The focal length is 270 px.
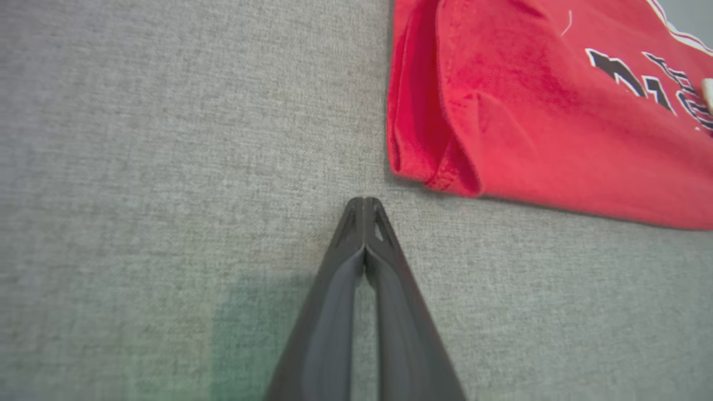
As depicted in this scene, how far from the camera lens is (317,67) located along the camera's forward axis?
0.362 ft

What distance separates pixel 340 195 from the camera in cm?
9.7

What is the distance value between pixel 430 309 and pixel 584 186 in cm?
10.0

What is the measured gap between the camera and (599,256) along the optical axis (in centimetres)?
12.2

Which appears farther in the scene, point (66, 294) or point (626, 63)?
point (626, 63)

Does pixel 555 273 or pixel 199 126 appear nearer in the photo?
pixel 199 126

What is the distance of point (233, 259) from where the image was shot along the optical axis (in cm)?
8.2

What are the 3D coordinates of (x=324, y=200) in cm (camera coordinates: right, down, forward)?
(-1.1, 0.3, 9.5)

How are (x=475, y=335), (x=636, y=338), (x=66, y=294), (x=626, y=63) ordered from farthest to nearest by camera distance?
1. (x=626, y=63)
2. (x=636, y=338)
3. (x=475, y=335)
4. (x=66, y=294)

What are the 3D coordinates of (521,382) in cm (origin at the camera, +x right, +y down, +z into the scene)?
(6.1, 7.1, 9.7)

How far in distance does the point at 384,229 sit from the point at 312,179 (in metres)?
0.031

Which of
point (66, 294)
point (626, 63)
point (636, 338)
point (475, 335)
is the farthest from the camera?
point (626, 63)

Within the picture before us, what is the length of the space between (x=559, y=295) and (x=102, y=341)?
0.158 m

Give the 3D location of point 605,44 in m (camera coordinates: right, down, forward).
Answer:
(0.179, -0.106, 0.186)

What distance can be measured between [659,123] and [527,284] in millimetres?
138

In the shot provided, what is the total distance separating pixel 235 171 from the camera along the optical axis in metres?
0.090

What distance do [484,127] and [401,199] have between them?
0.169 feet

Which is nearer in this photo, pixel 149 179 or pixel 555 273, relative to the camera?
pixel 149 179

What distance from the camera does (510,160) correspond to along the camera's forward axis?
0.118m

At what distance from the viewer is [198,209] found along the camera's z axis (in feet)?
0.274

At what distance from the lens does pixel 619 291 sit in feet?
0.394

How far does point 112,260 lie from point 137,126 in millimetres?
42

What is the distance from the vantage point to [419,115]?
111 millimetres
